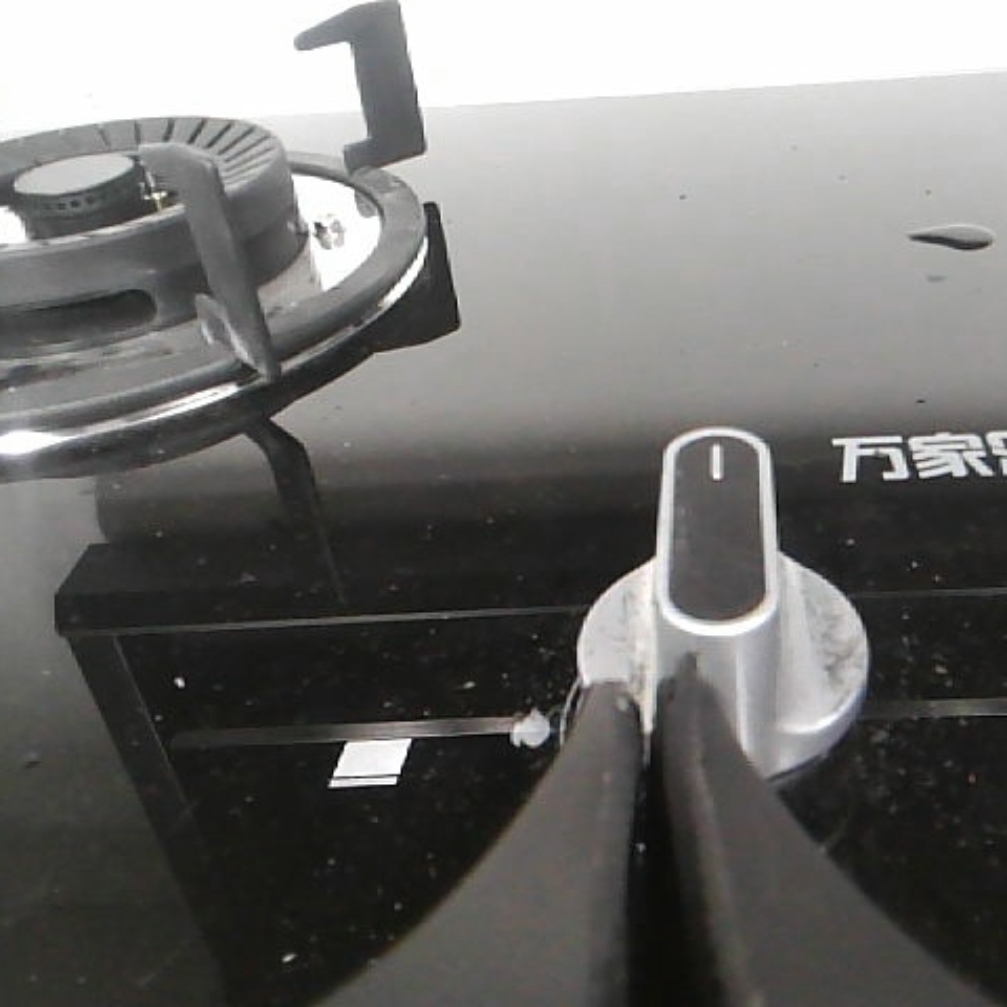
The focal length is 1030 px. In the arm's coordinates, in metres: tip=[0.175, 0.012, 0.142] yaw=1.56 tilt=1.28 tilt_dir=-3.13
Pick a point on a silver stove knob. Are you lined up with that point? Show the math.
Silver stove knob: at (720, 577)
Going straight down, the gripper lands at: (657, 920)
Offset right in the picture ≈ 0.010 m
Offset up in the picture ≈ 0.021 m
Picture right, in the arm's axes = (cos(yaw), sin(yaw)) = (cos(1.56), sin(1.56)) = (0.011, 1.000)
Picture up, in the arm's axes = (-sin(yaw), cos(yaw)) = (-1.000, 0.011)
Move = offset right · picture right + offset up · picture up = 0.010 · (0.011, 1.000) + 0.021 · (-1.000, 0.011) = (-0.021, 0.010) m
New position = tip + move = (0.175, 0.012) + (-0.021, 0.010) = (0.154, 0.022) m
Length of the move = √((-0.021)² + 0.010²) = 0.023 m
Lined up (within 0.02 m)? 0.023 ≥ 0.02, so no
